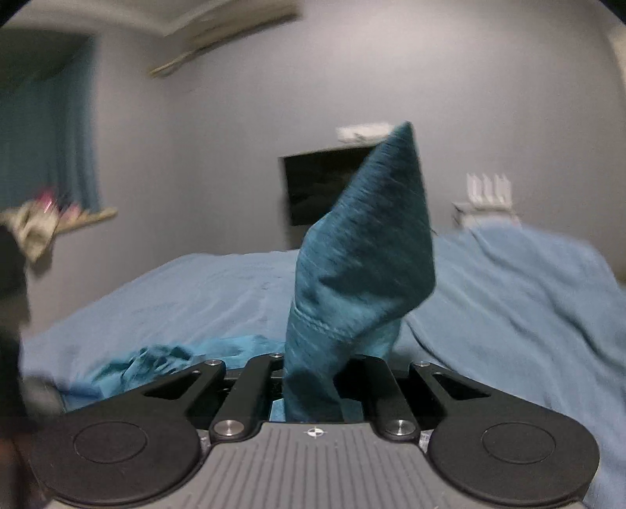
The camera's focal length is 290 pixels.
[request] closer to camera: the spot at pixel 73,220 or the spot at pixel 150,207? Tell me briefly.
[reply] The spot at pixel 73,220 is closer.
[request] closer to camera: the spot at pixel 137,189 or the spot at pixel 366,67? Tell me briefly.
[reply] The spot at pixel 366,67 is closer.
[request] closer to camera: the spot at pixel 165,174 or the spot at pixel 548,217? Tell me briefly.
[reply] The spot at pixel 548,217 is closer.
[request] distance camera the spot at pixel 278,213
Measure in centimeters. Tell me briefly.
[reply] It's about 206 centimeters away.
